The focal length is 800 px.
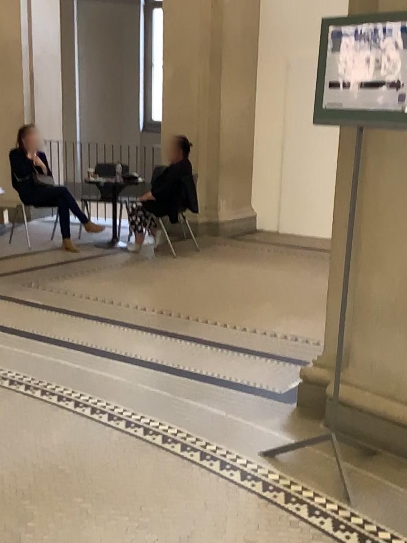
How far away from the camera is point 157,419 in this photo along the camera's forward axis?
3850 millimetres

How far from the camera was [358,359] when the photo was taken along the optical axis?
3742 mm

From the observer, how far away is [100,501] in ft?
9.91

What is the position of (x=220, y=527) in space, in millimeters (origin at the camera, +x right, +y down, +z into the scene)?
(62, 931, 2852)

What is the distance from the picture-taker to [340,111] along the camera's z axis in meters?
3.07

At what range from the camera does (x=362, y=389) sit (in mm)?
3712

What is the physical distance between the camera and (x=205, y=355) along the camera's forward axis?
15.8ft

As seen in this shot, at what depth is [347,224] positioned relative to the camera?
3693 mm

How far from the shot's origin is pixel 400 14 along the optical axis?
3.27m

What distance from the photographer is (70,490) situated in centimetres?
310

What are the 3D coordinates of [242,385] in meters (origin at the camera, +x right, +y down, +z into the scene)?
(0.22, 0.62, 4.33)
